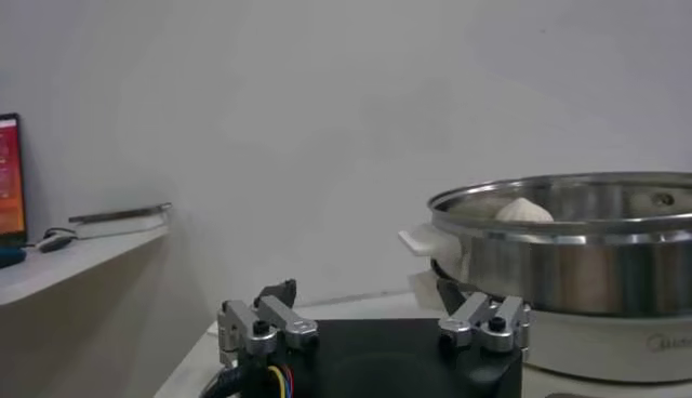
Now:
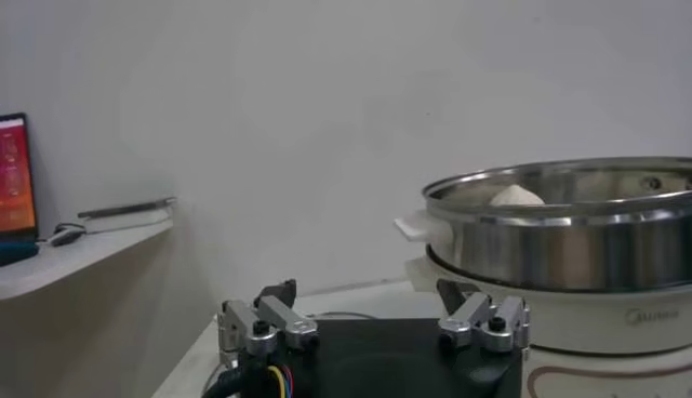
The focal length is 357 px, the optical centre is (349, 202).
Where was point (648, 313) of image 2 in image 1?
[668, 339]
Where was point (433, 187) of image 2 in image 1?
[439, 199]
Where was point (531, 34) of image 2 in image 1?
[536, 45]
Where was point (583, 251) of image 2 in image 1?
[599, 272]
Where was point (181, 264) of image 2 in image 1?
[175, 272]
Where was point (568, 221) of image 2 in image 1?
[582, 239]
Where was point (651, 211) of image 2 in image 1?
[672, 232]
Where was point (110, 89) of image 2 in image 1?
[108, 91]
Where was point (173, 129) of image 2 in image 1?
[171, 133]
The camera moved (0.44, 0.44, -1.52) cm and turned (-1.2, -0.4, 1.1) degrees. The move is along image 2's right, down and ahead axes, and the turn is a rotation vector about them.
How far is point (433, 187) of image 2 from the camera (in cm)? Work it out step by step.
Same point in image 1: (439, 199)
Lens distortion: small
Corrected for the turn = (439, 199) rotated by (1.2, 0.4, -1.1) degrees = (442, 190)
Parallax in x = 442 − 433 = 9 px, too small to triangulate
Depth by eye ≈ 45.3 cm
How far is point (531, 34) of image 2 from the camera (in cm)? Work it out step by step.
Same point in image 1: (536, 45)
Lens distortion: small
Corrected for the turn = (536, 45) rotated by (1.2, 0.4, -1.1) degrees = (538, 32)
Parallax in x = 538 − 531 = 7 px, too small to triangulate
Depth by eye ≈ 65.2 cm
